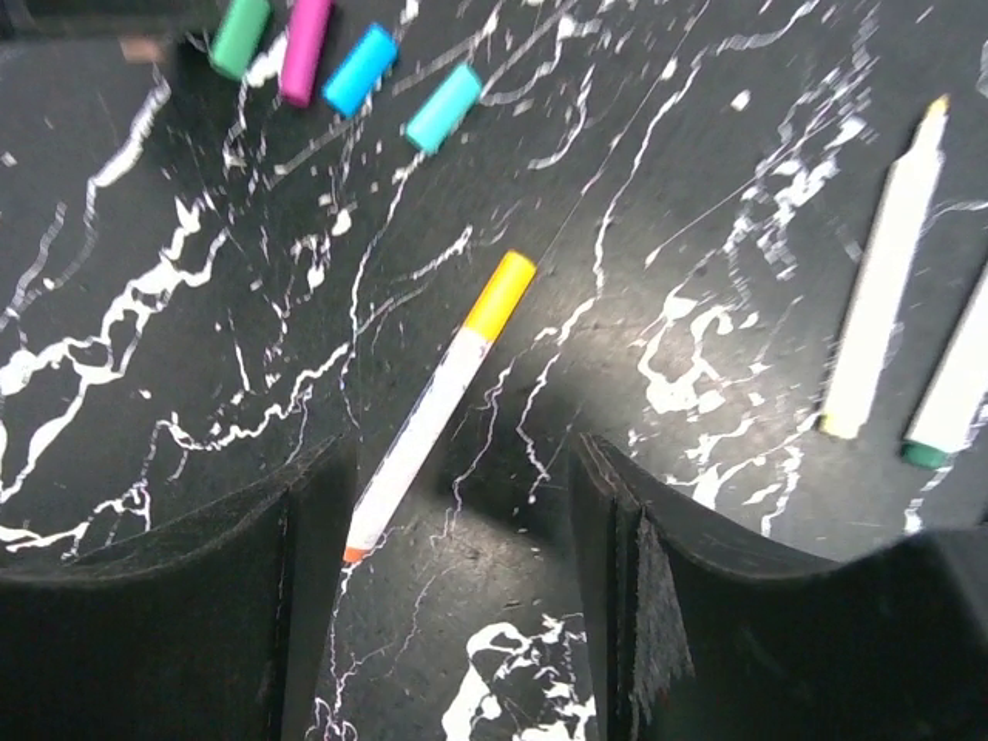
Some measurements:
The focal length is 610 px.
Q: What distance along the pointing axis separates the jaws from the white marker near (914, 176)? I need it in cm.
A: 8.8
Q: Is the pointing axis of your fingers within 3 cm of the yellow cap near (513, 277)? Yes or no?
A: yes
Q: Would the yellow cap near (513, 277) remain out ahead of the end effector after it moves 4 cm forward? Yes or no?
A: yes
